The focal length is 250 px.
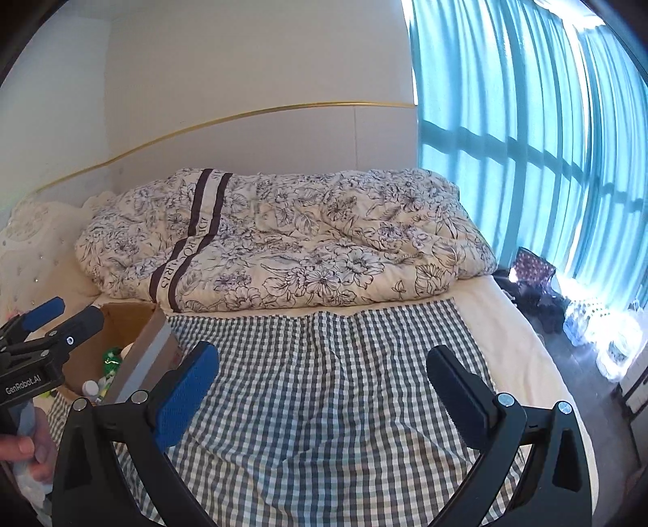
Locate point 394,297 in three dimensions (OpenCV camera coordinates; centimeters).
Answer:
(17.3, 6.0, 58.9)

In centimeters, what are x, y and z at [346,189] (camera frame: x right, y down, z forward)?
(8.0, -28.4, 82.9)

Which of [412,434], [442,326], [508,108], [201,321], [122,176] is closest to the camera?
[412,434]

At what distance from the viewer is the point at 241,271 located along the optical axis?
68.0 cm

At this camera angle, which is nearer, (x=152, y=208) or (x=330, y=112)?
(x=152, y=208)

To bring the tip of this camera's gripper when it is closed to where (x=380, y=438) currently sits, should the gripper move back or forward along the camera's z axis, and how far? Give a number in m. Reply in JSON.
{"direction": "forward", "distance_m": 0.189}

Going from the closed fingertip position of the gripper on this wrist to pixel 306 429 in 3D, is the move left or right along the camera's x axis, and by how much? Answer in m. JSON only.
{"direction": "left", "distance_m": 0.028}

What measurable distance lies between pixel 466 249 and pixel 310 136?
947mm

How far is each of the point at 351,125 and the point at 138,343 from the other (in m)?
1.238

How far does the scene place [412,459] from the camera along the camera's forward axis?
0.904 feet

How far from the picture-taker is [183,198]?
2.800 ft

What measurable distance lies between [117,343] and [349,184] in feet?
2.926

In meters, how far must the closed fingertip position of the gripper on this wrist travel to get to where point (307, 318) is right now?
0.462

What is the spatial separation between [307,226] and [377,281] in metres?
0.363

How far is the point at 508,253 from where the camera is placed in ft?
4.772

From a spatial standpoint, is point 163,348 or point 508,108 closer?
point 163,348

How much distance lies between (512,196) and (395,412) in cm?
161.1

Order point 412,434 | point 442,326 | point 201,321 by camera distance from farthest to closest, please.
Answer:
point 201,321 → point 442,326 → point 412,434

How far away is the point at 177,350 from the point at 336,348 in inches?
14.17

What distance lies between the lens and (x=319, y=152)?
1170 mm

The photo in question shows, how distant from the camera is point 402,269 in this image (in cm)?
59.7

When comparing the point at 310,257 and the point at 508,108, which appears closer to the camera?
the point at 310,257

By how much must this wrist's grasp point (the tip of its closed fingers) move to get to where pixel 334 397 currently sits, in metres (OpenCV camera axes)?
(0.018, 0.181, 0.267)

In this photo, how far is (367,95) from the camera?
1.008 m

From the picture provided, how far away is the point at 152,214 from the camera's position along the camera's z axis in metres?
0.839

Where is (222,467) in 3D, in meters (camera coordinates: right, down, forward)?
(-0.158, 0.307, 0.280)

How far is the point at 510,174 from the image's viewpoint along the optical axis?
1.165 m
